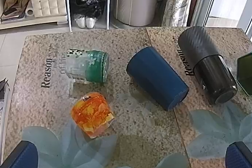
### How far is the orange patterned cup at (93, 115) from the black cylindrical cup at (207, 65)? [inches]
10.4 inches

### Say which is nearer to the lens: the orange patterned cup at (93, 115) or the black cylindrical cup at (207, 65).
The orange patterned cup

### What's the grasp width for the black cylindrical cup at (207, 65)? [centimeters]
7.9 centimeters

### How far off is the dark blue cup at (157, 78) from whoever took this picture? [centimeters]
43.5 centimeters

